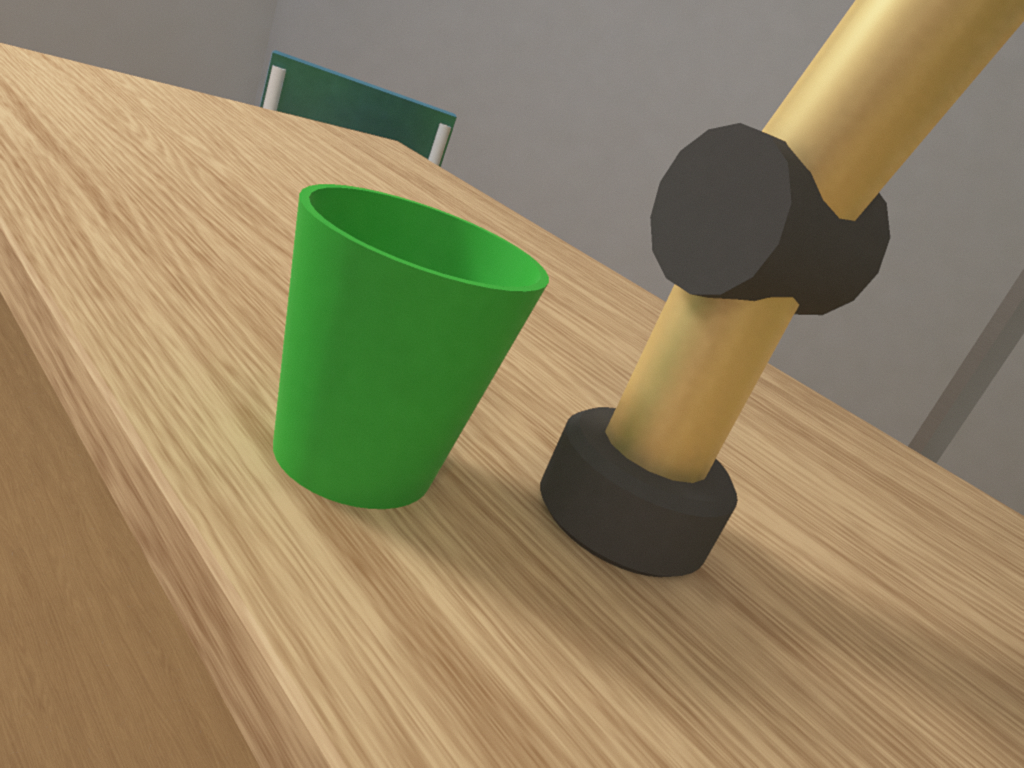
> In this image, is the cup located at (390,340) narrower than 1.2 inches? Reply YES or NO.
NO.
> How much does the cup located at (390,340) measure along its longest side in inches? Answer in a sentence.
At full length, the cup located at (390,340) measures close to 4.3 inches.
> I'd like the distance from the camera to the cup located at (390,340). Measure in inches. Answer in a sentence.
Relative to the camera, the cup located at (390,340) sits at a depth of 8.7 inches.
